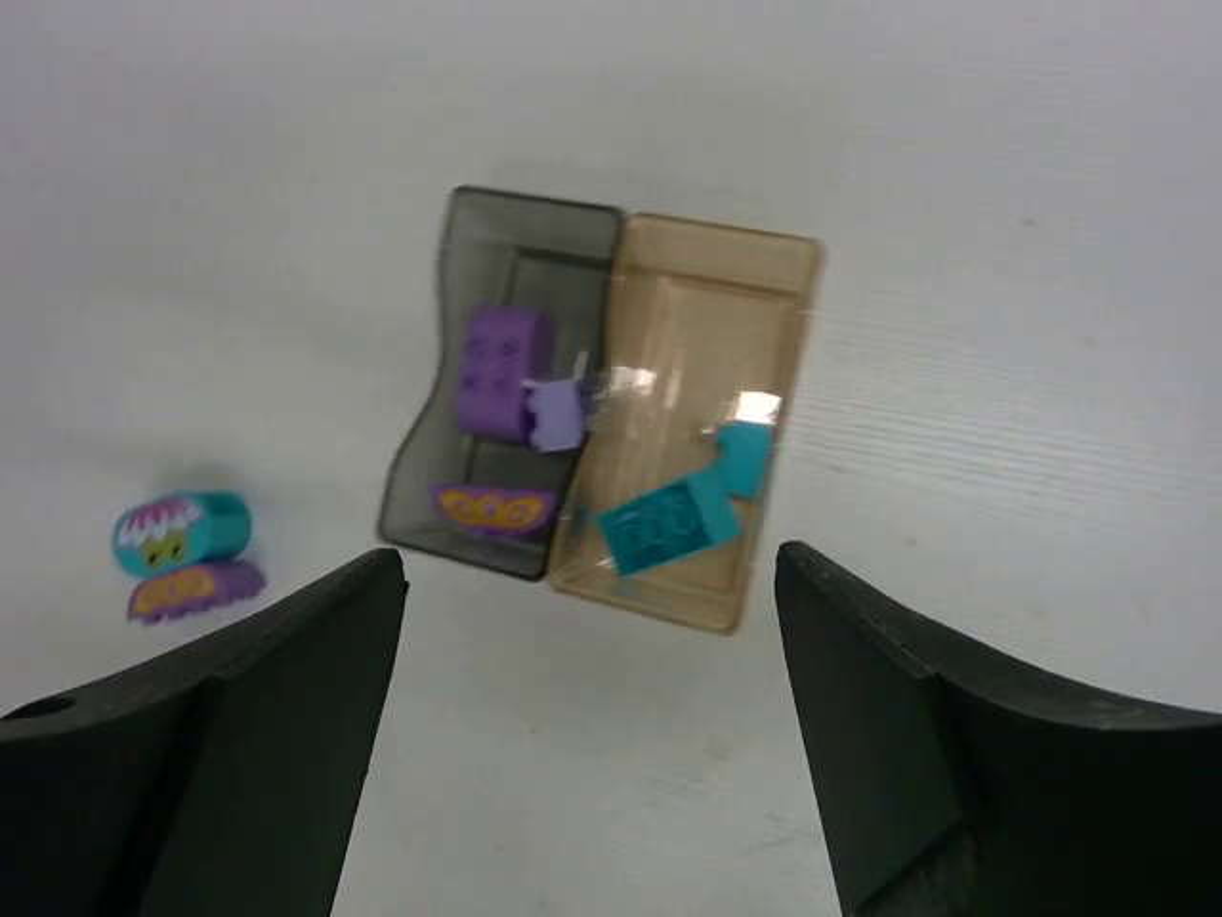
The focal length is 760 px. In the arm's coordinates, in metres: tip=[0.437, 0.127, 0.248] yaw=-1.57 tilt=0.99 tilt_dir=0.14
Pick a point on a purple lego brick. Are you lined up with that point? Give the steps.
Purple lego brick: at (510, 342)
Where the gripper would land if it went straight down: (687, 550)
Error right in the image ≈ -0.077 m
Error up in the image ≈ 0.093 m
Image right, in the arm's axes = (cos(yaw), sin(yaw)) = (cos(-1.57), sin(-1.57)) = (0.001, -1.000)
Image up, in the arm's axes = (-sin(yaw), cos(yaw)) = (1.000, 0.001)
Move = error right × image right + error up × image up = -0.077 × (0.001, -1.000) + 0.093 × (1.000, 0.001) = (0.093, 0.077) m
Goal = tip + move = (0.437, 0.127) + (0.093, 0.077) = (0.530, 0.204) m
Length of the move = √(0.093² + 0.077²) = 0.121 m
Lined up (within 0.02 m)? 0.121 ≥ 0.02, so no
